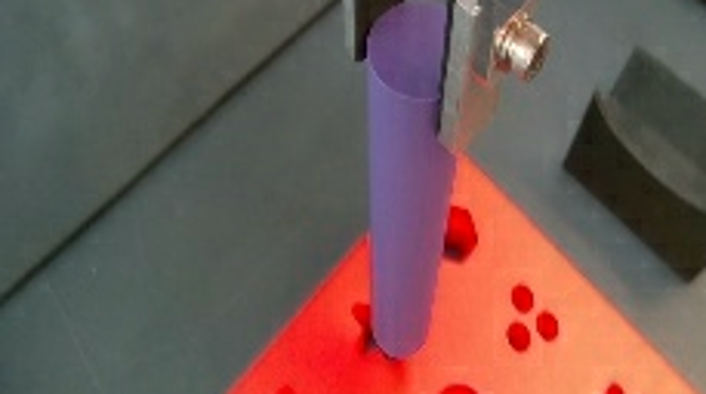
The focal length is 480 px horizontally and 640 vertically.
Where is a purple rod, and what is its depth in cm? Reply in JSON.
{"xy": [411, 173], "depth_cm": 16.5}
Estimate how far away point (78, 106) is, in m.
0.374
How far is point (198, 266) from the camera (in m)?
0.375
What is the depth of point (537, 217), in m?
0.394
